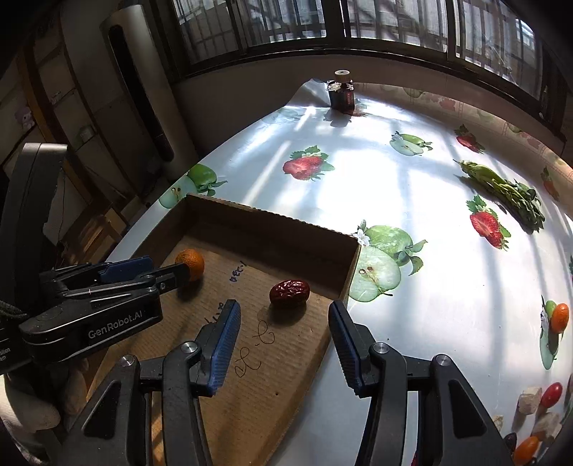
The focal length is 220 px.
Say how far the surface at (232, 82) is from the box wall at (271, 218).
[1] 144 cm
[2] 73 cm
1
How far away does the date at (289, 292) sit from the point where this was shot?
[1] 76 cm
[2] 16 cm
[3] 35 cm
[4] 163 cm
2
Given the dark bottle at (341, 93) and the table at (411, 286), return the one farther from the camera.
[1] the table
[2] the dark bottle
2
